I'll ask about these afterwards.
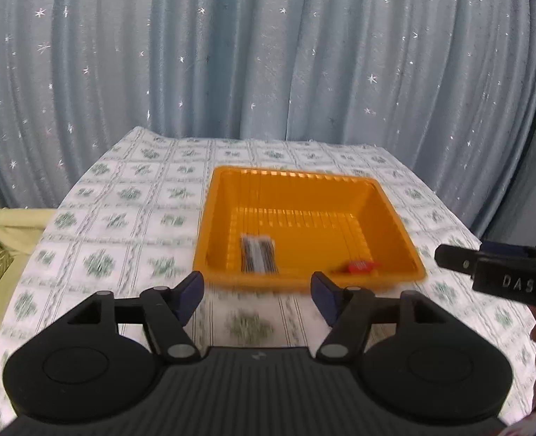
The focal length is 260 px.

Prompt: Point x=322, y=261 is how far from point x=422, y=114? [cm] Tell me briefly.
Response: Close to 79.5 centimetres.

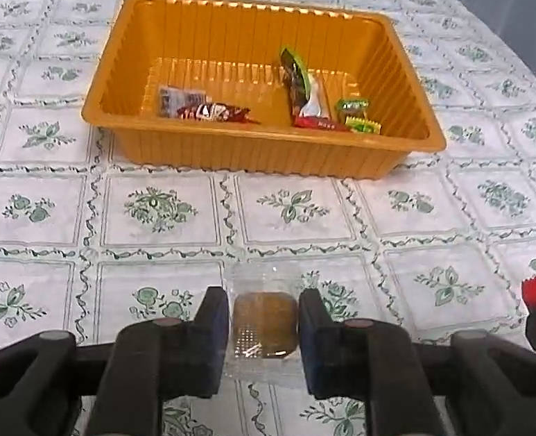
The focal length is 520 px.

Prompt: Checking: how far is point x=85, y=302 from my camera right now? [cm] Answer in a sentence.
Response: The camera is 31.4 centimetres from point x=85, y=302.

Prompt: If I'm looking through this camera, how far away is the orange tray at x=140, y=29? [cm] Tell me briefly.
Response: Roughly 47.5 centimetres from the viewpoint.

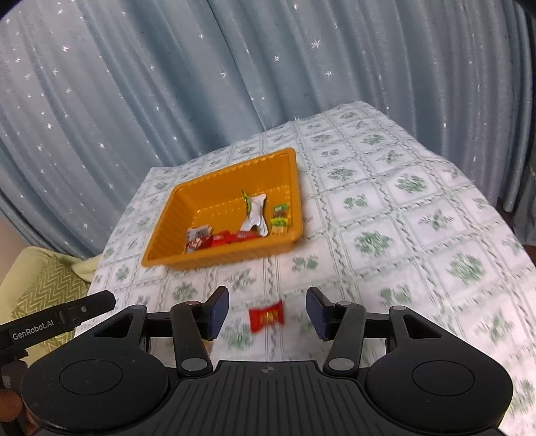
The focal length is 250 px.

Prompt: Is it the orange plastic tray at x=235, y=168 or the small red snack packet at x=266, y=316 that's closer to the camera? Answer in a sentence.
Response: The small red snack packet is nearer.

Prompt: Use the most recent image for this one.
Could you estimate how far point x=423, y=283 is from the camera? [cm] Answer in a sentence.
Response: It's about 25.2 centimetres away.

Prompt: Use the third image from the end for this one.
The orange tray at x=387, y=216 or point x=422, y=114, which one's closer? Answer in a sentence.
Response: That's the orange tray at x=387, y=216.

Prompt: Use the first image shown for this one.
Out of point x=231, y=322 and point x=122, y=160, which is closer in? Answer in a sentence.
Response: It's point x=231, y=322.

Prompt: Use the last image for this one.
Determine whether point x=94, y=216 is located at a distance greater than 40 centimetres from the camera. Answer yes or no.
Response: Yes

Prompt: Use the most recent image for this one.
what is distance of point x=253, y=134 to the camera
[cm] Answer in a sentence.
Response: It's about 76.4 centimetres away.

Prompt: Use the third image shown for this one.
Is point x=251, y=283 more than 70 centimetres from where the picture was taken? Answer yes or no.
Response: No

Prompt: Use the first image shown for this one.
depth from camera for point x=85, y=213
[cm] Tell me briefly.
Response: Roughly 37.2 centimetres.

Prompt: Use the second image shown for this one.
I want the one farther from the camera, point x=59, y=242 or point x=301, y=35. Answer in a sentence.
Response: The more distant is point x=301, y=35.

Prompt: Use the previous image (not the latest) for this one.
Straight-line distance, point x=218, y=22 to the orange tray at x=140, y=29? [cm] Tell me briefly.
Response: ~7.9 centimetres

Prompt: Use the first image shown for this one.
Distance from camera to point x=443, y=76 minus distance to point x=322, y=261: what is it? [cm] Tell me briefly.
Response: Around 33.0 centimetres deeper.

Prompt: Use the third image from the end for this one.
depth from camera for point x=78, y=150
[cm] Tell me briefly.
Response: About 63.9 centimetres from the camera.

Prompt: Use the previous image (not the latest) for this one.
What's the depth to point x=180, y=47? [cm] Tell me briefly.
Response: Estimated at 50.7 centimetres.

